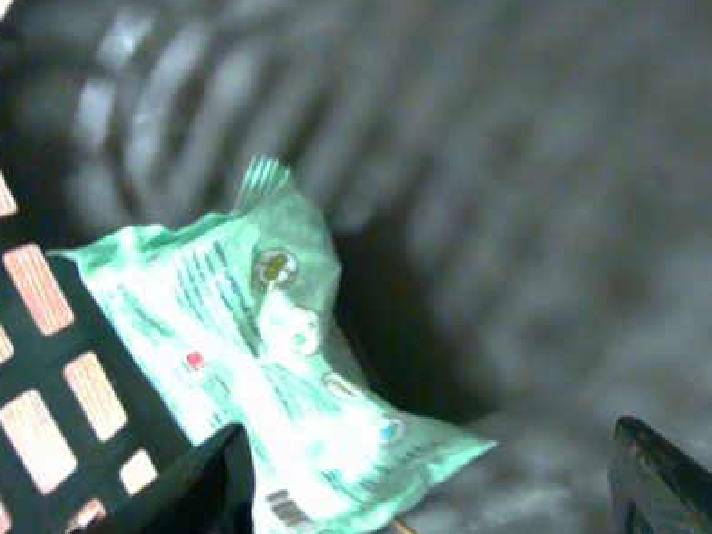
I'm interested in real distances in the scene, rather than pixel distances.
The spot at pixel (534, 365) and the spot at pixel (381, 343) sit about 5 centimetres from each other.
The spot at pixel (500, 224) and the spot at pixel (63, 13) sit about 14 centimetres from each other.
The spot at pixel (276, 40) and the spot at pixel (543, 430) sit about 15 centimetres from each other.
